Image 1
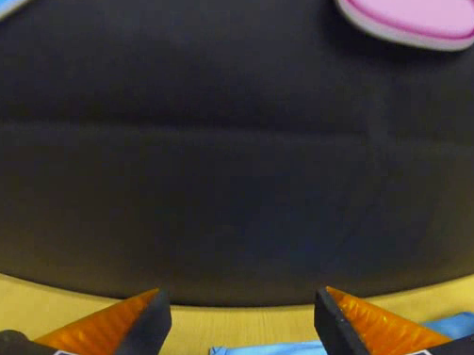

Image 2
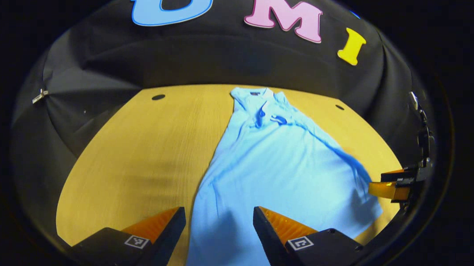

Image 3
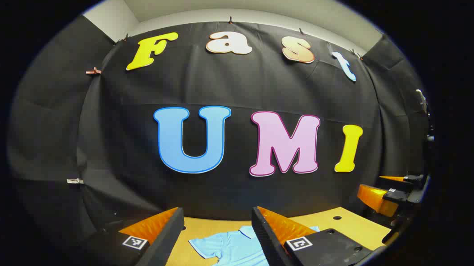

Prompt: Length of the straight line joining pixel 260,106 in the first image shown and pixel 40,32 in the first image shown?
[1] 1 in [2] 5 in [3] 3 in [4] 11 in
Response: [2]

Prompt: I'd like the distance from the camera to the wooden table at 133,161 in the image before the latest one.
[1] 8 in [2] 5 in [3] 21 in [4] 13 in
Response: [1]

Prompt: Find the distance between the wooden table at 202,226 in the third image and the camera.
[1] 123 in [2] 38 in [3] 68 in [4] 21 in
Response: [4]

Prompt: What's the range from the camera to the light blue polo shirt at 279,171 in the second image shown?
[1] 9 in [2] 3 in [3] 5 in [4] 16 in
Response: [1]

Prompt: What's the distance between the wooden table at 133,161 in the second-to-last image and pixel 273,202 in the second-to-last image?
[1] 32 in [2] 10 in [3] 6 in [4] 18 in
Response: [2]

